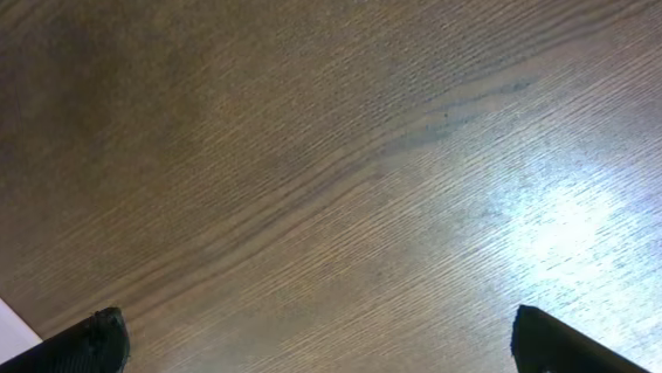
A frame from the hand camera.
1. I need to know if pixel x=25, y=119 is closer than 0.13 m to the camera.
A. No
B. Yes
A. No
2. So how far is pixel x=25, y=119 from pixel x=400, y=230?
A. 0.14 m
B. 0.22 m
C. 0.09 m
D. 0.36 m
B. 0.22 m
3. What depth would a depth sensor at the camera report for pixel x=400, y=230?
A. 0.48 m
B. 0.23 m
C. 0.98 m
B. 0.23 m
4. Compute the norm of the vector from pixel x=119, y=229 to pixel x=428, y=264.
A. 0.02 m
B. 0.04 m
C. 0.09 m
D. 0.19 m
D. 0.19 m
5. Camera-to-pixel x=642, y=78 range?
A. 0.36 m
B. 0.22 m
B. 0.22 m
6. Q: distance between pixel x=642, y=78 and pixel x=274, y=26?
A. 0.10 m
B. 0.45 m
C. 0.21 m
C. 0.21 m
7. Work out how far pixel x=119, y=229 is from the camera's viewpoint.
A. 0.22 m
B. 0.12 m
A. 0.22 m
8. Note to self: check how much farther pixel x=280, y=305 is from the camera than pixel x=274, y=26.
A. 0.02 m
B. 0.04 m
B. 0.04 m
